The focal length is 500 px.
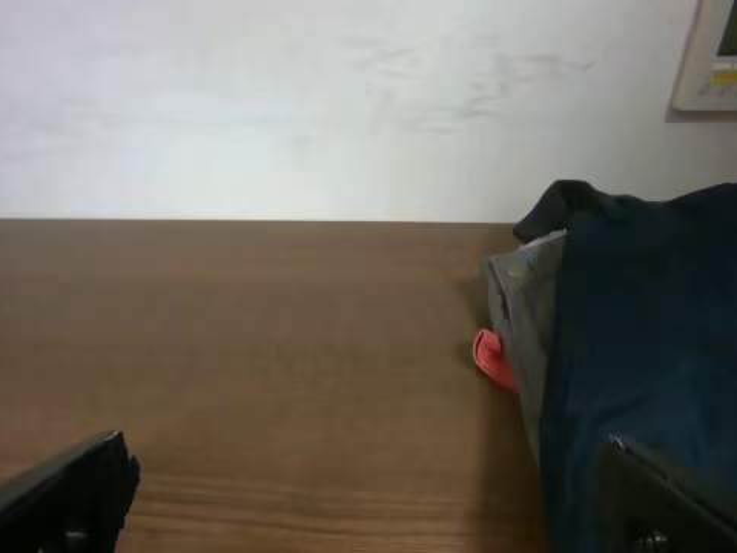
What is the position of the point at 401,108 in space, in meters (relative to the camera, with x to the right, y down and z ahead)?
(0.037, -0.191, 0.565)

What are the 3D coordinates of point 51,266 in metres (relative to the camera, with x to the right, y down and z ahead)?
(-0.337, -0.011, 0.521)

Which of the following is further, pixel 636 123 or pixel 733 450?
pixel 636 123

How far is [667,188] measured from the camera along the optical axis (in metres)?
0.61

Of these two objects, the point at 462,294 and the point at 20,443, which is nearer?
the point at 20,443

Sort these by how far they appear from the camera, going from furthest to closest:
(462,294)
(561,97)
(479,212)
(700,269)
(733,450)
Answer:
(479,212) → (561,97) → (462,294) → (700,269) → (733,450)

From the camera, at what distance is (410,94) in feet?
1.83

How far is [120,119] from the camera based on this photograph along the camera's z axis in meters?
0.57

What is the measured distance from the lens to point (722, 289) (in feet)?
1.10

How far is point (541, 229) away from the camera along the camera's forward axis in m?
0.48

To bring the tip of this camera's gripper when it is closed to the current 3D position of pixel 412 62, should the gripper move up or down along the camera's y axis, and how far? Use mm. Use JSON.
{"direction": "up", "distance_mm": 268}

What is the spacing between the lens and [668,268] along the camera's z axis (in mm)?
349

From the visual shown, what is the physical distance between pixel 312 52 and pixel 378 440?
416 millimetres

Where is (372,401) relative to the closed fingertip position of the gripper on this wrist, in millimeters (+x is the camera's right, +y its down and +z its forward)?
(4, 53, 254)

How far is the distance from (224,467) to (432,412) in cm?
13.9

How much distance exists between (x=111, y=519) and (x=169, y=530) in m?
0.21

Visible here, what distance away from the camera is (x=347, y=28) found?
1.726 ft

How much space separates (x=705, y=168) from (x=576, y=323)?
0.42 metres

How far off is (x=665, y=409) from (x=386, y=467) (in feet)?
0.51

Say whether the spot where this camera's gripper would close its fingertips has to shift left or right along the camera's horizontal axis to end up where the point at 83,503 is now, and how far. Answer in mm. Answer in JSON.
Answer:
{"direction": "left", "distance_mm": 44}

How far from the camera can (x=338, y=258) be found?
1.763 feet

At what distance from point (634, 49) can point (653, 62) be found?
2.6 cm

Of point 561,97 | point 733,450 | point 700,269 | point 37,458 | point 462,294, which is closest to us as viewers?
point 733,450

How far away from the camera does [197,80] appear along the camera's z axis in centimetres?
55.2

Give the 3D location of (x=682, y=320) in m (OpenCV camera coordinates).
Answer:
(0.193, 0.027, 0.308)

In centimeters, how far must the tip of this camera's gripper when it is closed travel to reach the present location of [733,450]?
23.8
